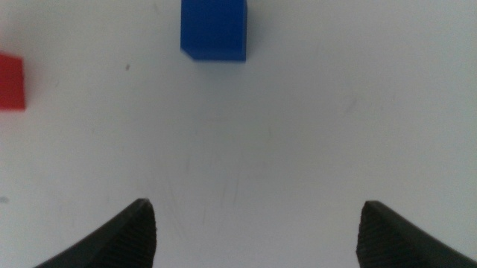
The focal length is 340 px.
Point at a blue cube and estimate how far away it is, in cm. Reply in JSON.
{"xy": [212, 18], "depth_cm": 25.1}
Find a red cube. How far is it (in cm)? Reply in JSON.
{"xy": [12, 93], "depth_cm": 30.1}
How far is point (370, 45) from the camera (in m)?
0.30
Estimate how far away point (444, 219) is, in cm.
30.4
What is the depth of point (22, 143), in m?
0.33
